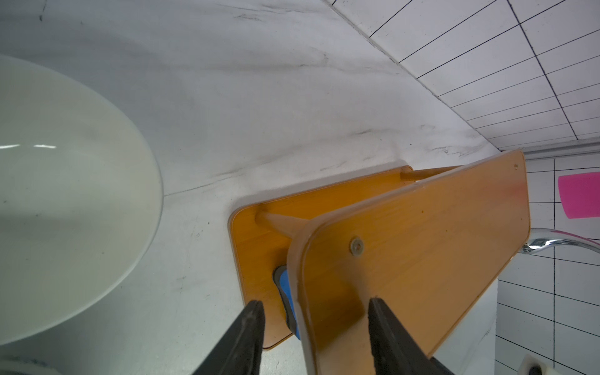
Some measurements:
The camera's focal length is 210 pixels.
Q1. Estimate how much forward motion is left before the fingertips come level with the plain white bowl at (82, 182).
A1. approx. 7.1 cm

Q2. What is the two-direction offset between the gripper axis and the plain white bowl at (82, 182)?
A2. left 16.0 cm, up 2.5 cm

